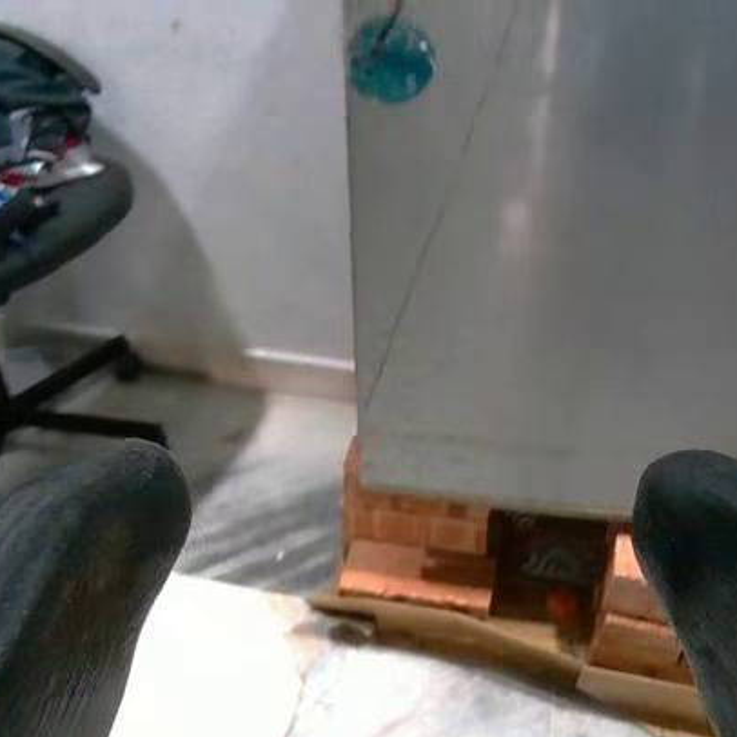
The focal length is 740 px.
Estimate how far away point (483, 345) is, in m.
0.782
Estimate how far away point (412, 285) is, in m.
0.758
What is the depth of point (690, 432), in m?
0.793
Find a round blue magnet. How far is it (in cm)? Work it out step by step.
Position in the image: (394, 55)
Opposite edges: (352, 88), (425, 33)
Apparent span = √((425 - 352)² + (88 - 33)²) = 91 px
Actual span ≈ 7.6 cm
Distance = focal length · actual span / apparent span = 740 · 7.6 / 91 = 61.8 cm
